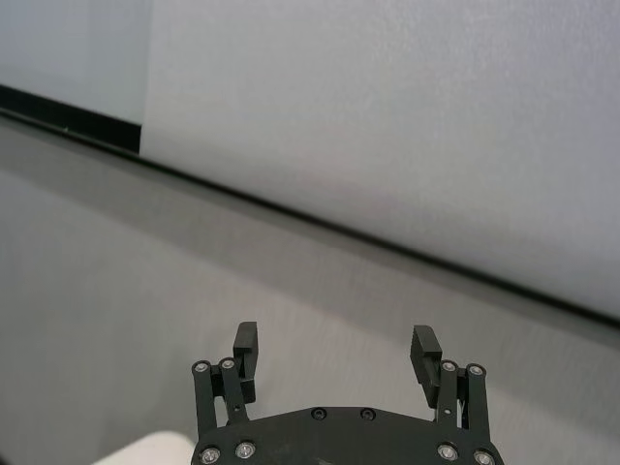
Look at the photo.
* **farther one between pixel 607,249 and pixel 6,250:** Pixel 6,250.
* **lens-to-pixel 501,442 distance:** 44.6 cm.
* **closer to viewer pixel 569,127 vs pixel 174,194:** Pixel 569,127.
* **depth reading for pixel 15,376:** 99.3 cm.
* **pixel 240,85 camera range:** 48.4 cm.
